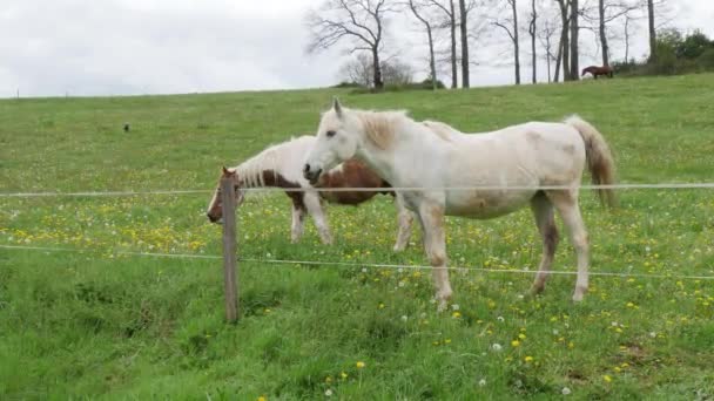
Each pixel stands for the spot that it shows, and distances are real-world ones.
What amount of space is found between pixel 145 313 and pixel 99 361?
2.43 feet

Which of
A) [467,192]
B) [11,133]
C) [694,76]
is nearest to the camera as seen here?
[467,192]

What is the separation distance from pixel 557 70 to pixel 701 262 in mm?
42255

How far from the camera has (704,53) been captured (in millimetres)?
43281

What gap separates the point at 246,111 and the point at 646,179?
69.2 feet

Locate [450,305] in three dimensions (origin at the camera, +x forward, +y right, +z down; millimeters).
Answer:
(6234, 928, 1045)

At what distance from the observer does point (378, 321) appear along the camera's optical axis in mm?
5656

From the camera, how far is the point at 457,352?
16.7 ft

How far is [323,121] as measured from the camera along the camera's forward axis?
641 cm

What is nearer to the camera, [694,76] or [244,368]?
[244,368]

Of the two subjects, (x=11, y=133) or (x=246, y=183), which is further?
(x=11, y=133)

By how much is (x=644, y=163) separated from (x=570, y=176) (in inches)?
441

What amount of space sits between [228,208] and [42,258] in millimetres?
3415

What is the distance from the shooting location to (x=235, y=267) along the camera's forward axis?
5.98 meters

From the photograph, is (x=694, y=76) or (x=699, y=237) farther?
(x=694, y=76)

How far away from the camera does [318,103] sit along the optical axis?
34.0m

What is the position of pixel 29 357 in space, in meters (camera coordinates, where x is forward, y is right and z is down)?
(5.84, -3.05, 1.46)

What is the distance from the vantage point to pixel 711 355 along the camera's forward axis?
517 centimetres

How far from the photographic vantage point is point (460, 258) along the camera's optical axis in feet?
26.6

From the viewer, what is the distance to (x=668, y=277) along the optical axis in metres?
6.41

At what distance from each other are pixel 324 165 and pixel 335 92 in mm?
38323

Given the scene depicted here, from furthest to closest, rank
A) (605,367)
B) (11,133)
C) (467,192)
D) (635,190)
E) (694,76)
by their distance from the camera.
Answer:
(694,76) → (11,133) → (635,190) → (467,192) → (605,367)

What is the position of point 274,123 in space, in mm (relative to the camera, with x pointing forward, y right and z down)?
(26922, -3555, -3303)
